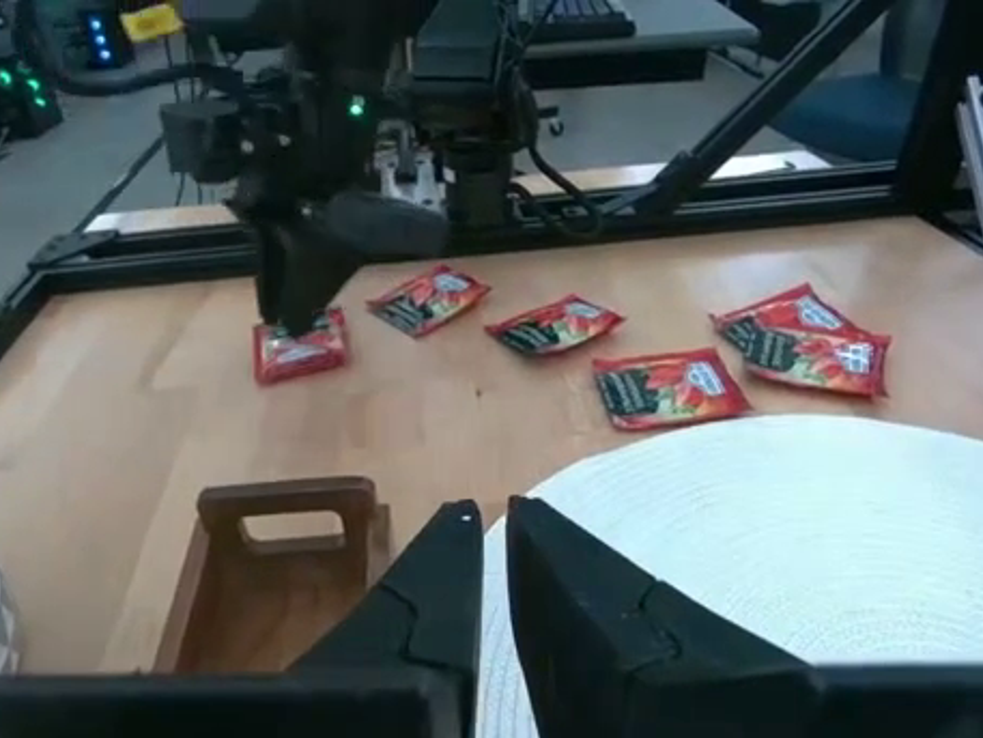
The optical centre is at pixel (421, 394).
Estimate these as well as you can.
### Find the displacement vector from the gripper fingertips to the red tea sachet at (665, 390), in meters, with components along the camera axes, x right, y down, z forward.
(0.129, -0.021, 0.285)

